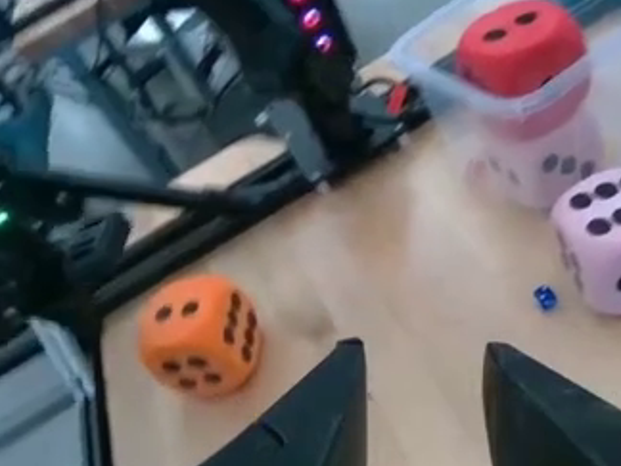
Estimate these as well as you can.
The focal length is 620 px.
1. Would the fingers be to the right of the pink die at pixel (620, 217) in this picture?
No
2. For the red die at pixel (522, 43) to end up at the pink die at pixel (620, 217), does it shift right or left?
Right
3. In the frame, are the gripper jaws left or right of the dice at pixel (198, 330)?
Right
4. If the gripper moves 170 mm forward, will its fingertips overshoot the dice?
No
